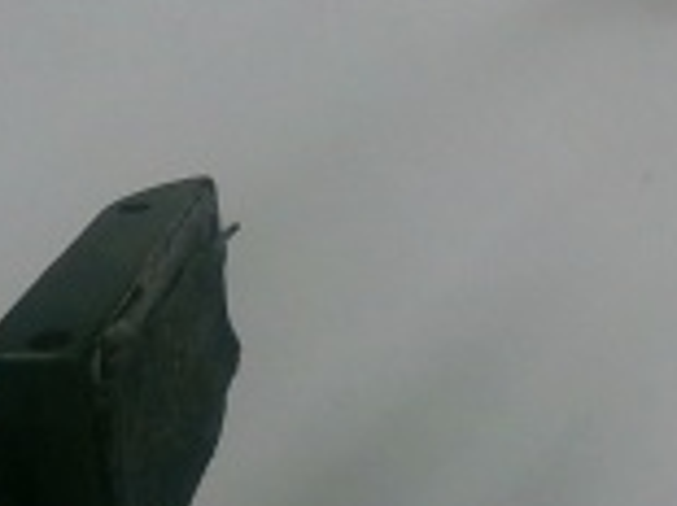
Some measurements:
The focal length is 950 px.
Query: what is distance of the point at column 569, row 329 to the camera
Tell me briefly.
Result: Somewhere near 19.9 centimeters.
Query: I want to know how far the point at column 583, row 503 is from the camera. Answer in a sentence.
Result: Its depth is about 18.2 centimeters.
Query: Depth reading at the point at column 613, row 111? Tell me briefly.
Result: Roughly 22.6 centimeters from the viewpoint.
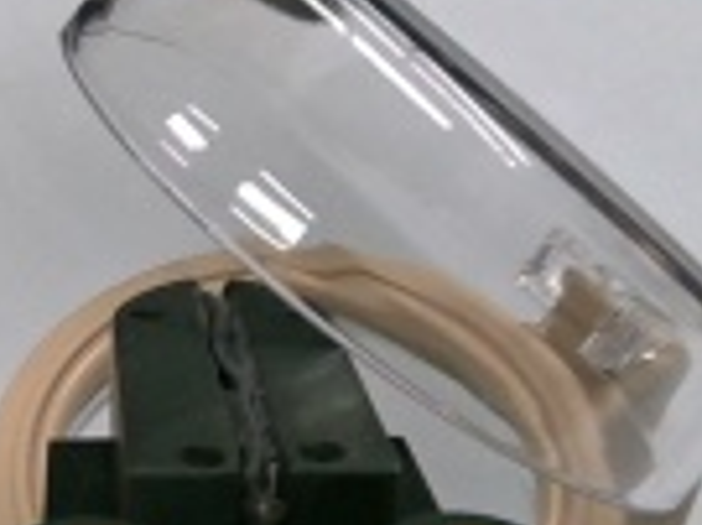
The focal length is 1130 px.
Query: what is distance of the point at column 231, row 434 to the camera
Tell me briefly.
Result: Somewhere near 8.2 centimeters.
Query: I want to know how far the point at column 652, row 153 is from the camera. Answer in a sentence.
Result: Its depth is about 34.6 centimeters.
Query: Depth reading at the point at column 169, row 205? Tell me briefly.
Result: Roughly 31.6 centimeters from the viewpoint.
